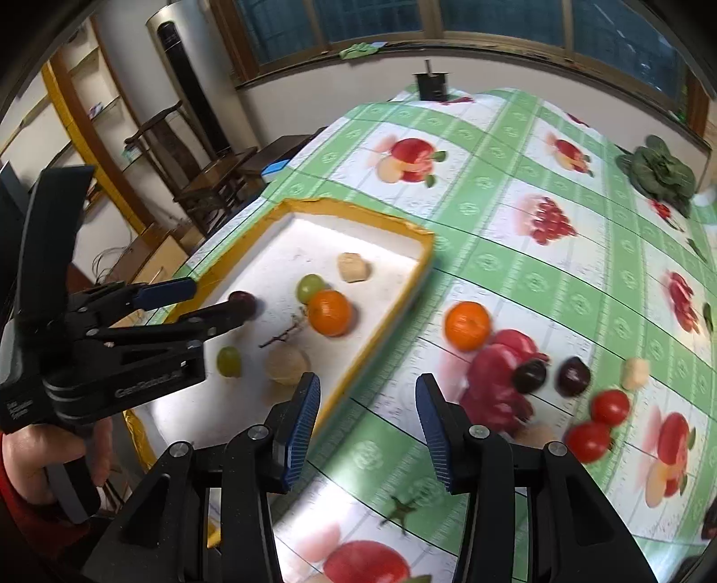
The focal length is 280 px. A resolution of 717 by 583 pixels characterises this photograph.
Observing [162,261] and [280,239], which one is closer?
[280,239]

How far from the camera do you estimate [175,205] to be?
153.8 centimetres

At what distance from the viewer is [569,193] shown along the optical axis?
0.886 feet

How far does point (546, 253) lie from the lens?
0.23 m

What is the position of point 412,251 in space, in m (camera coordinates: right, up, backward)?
(0.041, 0.051, -0.241)

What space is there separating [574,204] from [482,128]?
17.1 centimetres

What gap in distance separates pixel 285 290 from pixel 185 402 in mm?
151

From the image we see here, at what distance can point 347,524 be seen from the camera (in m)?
0.15

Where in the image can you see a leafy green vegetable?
[659,175]

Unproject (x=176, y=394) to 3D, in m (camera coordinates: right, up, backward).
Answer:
(-0.191, -0.086, -0.220)

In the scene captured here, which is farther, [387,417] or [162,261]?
[162,261]

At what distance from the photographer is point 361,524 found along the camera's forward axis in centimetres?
14.5

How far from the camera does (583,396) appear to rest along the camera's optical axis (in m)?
0.15

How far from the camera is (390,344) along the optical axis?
0.21m

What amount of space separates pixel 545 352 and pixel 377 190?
0.25 metres

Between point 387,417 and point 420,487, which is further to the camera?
point 387,417

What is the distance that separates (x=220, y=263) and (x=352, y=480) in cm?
23.6

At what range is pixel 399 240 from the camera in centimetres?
23.9
